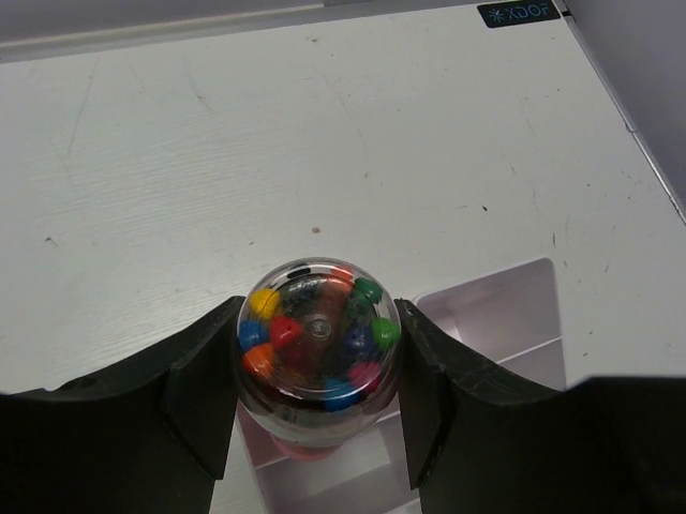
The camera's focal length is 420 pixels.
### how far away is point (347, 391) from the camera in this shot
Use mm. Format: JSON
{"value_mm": 113}

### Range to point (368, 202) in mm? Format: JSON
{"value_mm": 379}

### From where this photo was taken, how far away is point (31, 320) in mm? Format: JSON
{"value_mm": 300}

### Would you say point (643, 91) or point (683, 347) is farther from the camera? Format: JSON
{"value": "point (643, 91)"}

